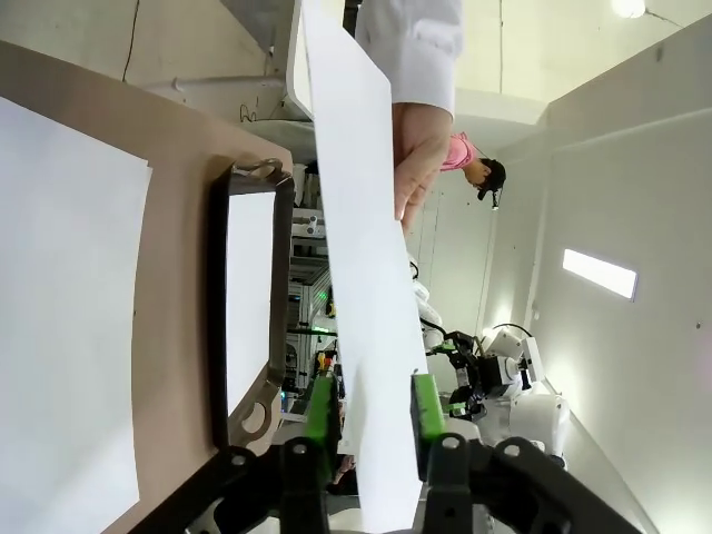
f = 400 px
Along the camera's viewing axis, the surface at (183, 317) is 38 cm out.
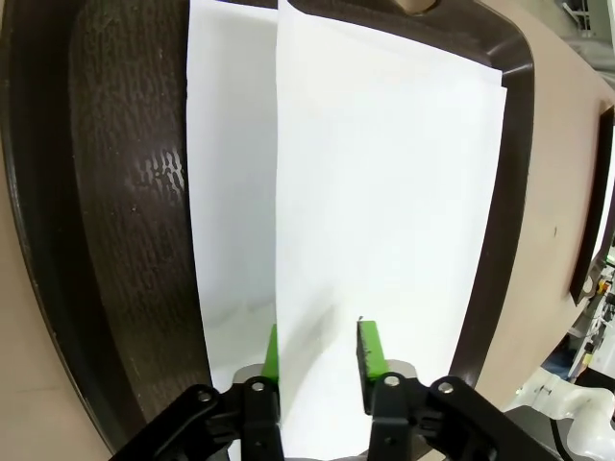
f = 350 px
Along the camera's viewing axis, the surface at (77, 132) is 10 cm out.
